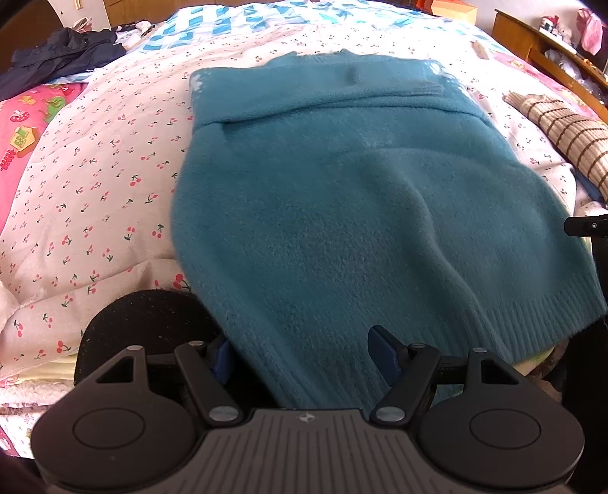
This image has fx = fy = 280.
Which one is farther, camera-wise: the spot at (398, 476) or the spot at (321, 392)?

The spot at (321, 392)

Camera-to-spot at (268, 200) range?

22.0 cm

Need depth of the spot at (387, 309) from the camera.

17.6 cm

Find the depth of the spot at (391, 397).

6.7 cm

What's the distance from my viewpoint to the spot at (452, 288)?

17.0 cm

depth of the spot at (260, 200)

21.9 cm

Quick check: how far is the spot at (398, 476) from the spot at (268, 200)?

20.7 cm

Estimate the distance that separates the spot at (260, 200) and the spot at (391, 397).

18.5 cm

